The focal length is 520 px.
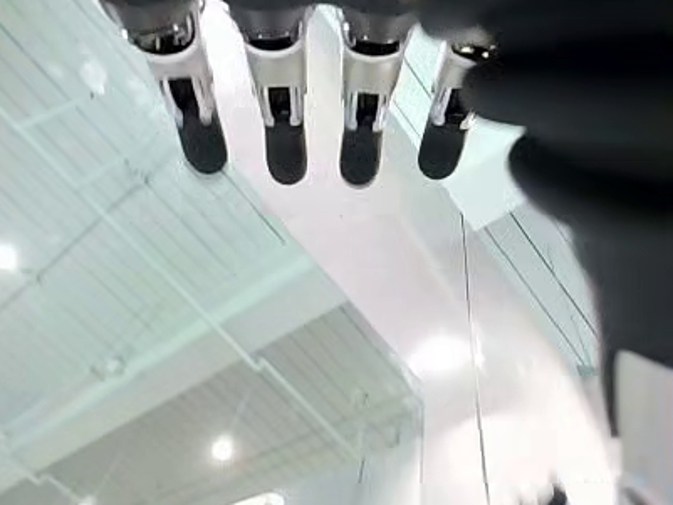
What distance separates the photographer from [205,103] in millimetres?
154

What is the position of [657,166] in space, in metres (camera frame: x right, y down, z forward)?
(0.031, -0.008, 0.049)

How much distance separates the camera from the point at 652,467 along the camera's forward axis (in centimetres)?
9.4

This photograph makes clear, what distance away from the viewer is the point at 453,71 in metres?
0.12

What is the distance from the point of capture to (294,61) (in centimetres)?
14.5

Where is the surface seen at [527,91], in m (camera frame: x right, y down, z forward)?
(0.019, -0.016, 0.051)

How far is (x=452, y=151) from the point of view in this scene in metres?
0.16

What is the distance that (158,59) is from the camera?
11.7 cm

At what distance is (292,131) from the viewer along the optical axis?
0.562ft

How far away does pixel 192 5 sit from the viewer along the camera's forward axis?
0.10 metres

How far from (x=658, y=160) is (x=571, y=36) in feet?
0.05

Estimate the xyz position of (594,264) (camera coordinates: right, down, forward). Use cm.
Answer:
(3.4, 0.2, 6.7)

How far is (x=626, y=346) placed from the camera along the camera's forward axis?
0.268ft
